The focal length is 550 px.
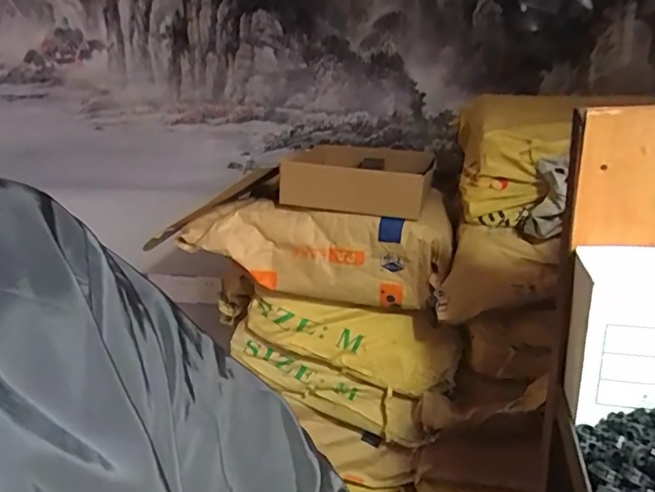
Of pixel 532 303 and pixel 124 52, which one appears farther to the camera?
pixel 124 52

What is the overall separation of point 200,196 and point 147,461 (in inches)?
63.95

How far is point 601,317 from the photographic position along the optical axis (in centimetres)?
46.5

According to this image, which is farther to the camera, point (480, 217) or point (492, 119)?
point (492, 119)

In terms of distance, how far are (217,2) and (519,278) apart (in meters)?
1.111

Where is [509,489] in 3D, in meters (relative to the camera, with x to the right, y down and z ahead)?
(0.381, 0.511, 1.144)

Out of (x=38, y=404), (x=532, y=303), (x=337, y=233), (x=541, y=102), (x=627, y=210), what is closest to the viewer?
(x=38, y=404)

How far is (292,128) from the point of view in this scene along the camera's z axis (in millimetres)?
1569

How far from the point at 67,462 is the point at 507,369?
3.177 feet

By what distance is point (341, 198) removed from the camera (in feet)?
3.408

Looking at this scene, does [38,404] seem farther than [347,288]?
No

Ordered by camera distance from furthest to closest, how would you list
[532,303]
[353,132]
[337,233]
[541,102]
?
[353,132], [541,102], [337,233], [532,303]

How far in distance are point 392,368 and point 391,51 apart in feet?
2.655

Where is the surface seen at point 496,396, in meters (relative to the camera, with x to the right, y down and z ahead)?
(0.326, 0.290, 1.054)

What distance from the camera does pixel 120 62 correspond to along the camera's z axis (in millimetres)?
1617

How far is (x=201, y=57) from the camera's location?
1556mm

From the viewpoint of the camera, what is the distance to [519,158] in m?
0.967

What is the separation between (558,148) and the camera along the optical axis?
3.045ft

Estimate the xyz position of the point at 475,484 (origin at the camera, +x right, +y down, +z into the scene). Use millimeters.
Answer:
(315, 509, 1165)

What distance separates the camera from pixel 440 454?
1.181 m

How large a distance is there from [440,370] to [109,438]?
0.941 meters

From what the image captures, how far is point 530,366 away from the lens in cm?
100.5

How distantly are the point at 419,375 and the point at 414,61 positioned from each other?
0.801m
